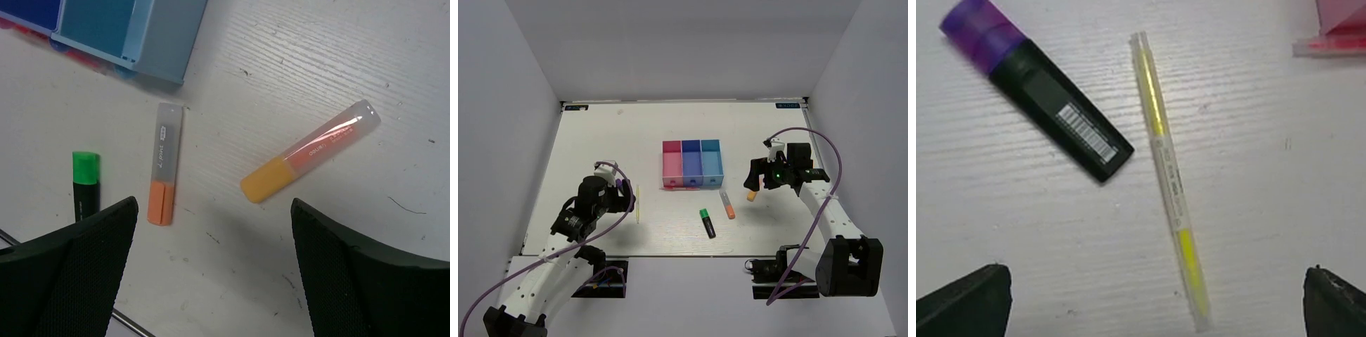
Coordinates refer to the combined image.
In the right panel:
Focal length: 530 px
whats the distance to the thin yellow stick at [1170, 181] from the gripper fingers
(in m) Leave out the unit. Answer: 0.124
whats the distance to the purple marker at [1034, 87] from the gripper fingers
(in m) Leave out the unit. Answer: 0.138
